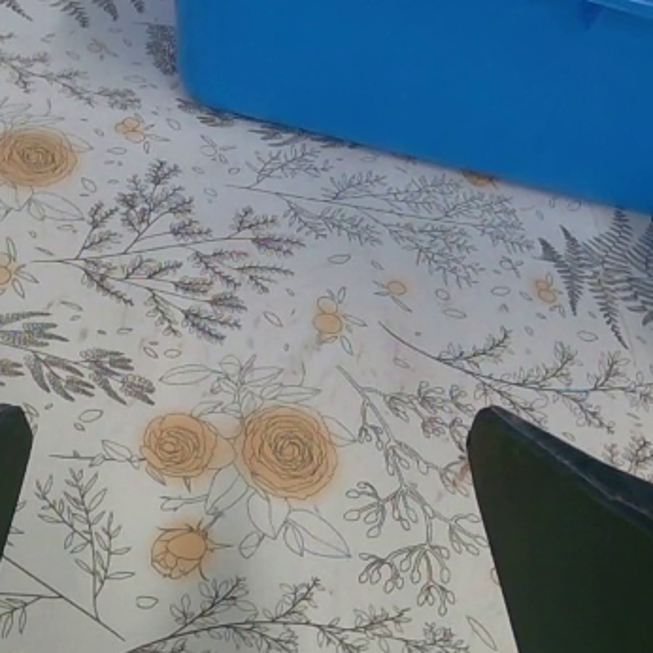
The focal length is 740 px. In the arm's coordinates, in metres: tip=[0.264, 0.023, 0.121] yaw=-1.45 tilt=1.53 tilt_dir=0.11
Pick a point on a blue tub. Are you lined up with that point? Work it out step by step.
Blue tub: pixel (523, 29)
Spot straight below the gripper: (188, 598)
Error right in the image ≈ 0.117 m
Error up in the image ≈ 0.210 m
Image right, in the arm's axes = (cos(yaw), sin(yaw)) = (cos(-1.45), sin(-1.45)) = (0.121, -0.993)
Image up, in the arm's axes = (-sin(yaw), cos(yaw)) = (0.993, 0.121)
Move = error right * image right + error up * image up = 0.117 * (0.121, -0.993) + 0.210 * (0.993, 0.121) = (0.223, -0.091) m
New position = tip + move = (0.264, 0.023) + (0.223, -0.091) = (0.487, -0.068) m
Length of the move = sqrt(0.223^2 + (-0.091)^2) = 0.241 m
Lined up (within 0.02 m)? 0.241 >= 0.02, so no
